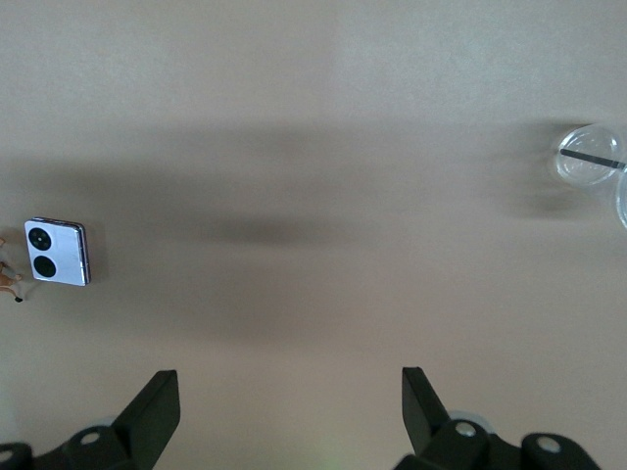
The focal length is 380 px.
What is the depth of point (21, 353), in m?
0.588
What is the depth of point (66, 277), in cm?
50.5
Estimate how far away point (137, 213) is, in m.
0.476
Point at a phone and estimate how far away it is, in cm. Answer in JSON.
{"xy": [56, 253], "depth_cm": 49.2}
